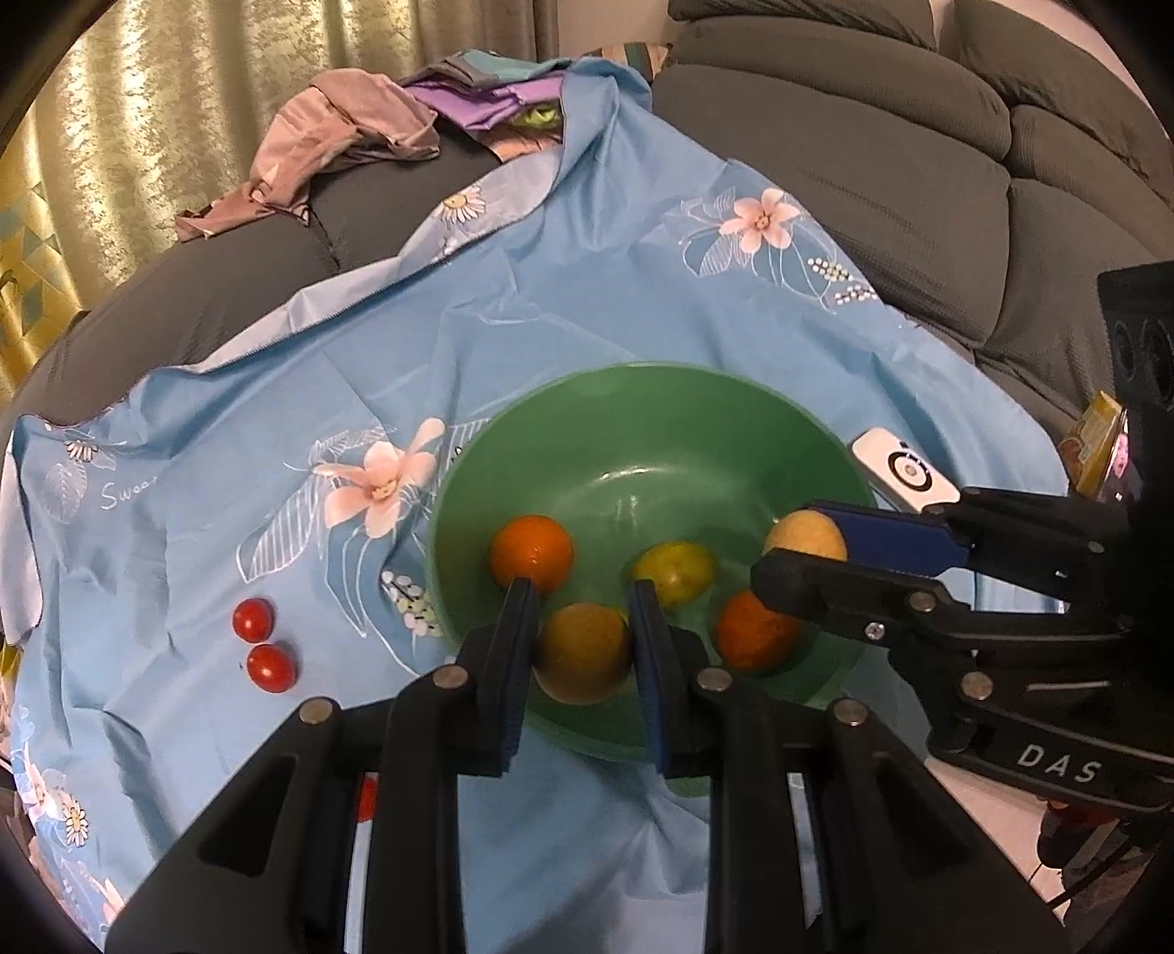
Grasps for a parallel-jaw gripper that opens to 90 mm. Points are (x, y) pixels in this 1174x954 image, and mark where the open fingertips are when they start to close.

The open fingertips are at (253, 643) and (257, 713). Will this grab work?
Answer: No

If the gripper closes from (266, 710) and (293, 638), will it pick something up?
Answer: Yes

